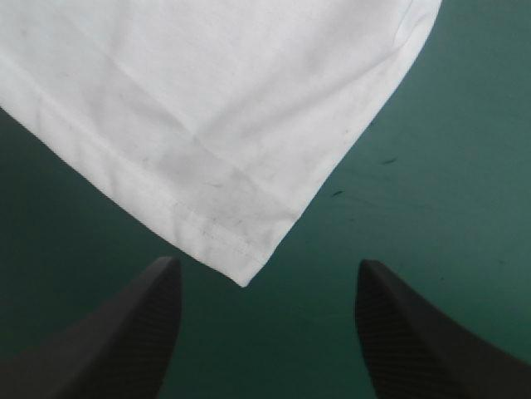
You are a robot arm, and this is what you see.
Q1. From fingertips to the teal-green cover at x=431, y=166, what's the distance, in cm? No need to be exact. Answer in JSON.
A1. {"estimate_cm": 14}

